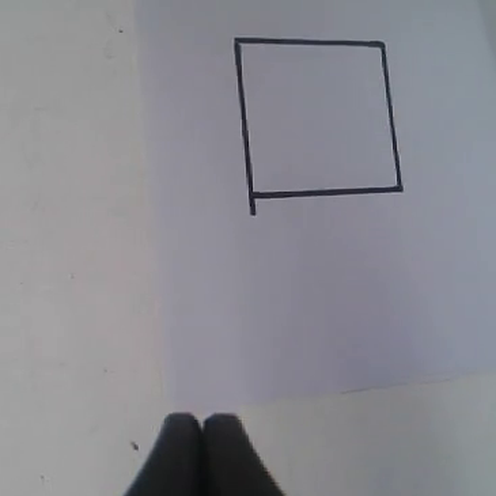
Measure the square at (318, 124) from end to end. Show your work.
Real size ≈ 8.0 cm
Opposite edges: (309, 42), (326, 194)
Apparent size = sqrt((326 - 309)^2 + (194 - 42)^2) = 153 px
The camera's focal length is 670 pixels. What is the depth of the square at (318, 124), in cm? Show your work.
Distance from the camera = focal length * real size / apparent size = 670 * 8.0 / 153 = 35.0 cm
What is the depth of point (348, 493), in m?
0.301
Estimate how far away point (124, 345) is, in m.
0.295
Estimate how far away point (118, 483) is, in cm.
28.8
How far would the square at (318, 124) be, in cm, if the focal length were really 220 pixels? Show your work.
Distance from the camera = focal length * real size / apparent size = 220 * 8.0 / 153 = 11.5 cm
